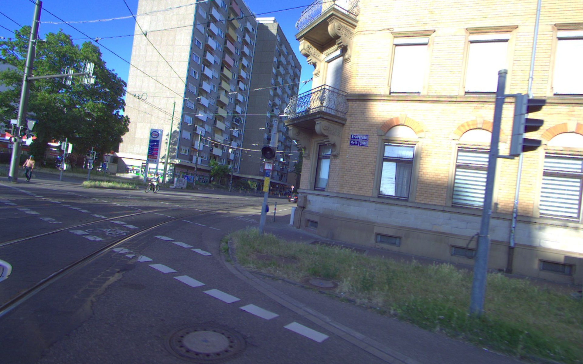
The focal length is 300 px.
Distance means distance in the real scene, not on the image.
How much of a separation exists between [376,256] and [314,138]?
5.74 metres

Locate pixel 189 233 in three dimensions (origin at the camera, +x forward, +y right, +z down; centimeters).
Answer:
(890, -307, 123)

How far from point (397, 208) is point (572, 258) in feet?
16.0

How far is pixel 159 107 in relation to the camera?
5403cm

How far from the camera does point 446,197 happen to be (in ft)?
31.9

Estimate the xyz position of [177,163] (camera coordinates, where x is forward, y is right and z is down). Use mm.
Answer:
(51980, -20039, -4435)

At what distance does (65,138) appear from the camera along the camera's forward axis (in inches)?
1309

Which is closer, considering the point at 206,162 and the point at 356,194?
the point at 356,194

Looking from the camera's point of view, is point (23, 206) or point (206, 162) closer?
point (23, 206)

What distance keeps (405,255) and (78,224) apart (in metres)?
9.69

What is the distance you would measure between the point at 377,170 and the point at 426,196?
179cm

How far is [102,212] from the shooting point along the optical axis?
421 inches

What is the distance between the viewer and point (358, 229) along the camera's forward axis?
10.5m

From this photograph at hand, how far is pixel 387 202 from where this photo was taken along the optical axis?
10213 mm

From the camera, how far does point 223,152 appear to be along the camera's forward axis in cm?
6884

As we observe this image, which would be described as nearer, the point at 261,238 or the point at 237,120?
the point at 261,238

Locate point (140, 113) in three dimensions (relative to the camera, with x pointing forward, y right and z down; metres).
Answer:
(55.16, -28.02, -13.60)

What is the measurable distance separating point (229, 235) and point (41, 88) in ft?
118

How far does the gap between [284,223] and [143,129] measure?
4993 centimetres

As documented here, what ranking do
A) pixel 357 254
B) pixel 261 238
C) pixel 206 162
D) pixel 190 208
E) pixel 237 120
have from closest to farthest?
pixel 261 238 → pixel 357 254 → pixel 190 208 → pixel 206 162 → pixel 237 120

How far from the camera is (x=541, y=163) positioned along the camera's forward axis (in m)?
8.93

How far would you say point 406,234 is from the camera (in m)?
9.99

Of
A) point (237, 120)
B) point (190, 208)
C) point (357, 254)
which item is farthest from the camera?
point (237, 120)
